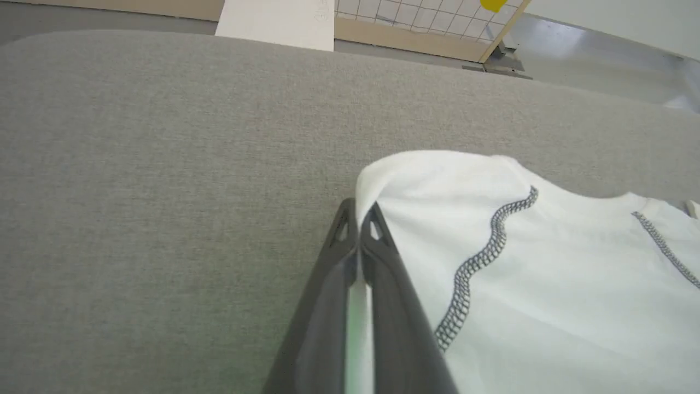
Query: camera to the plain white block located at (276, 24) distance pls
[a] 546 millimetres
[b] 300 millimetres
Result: [a] 546 millimetres
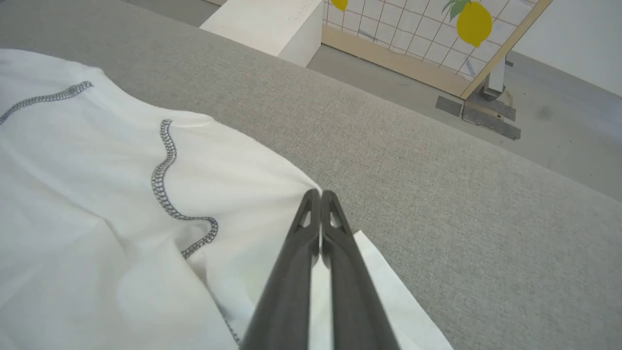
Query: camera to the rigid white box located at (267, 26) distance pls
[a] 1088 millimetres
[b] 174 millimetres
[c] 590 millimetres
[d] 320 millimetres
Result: [c] 590 millimetres
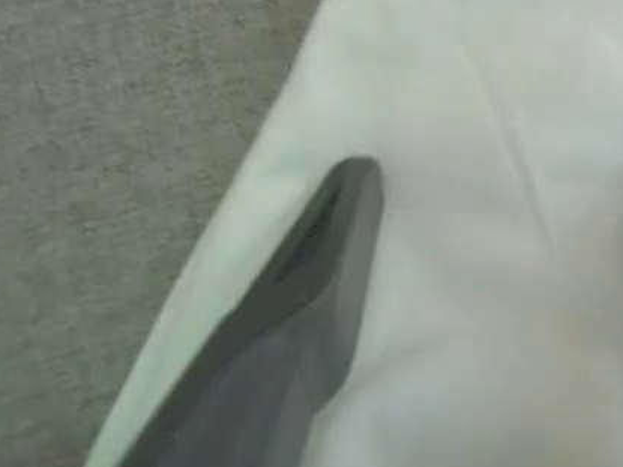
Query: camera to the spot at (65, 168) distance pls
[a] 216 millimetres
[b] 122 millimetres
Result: [b] 122 millimetres
